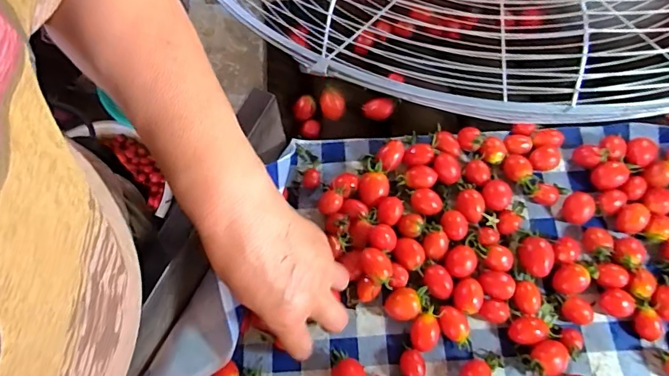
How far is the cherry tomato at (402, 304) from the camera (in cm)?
40.1
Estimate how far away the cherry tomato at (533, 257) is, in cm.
42.0
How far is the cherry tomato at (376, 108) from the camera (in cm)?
53.4
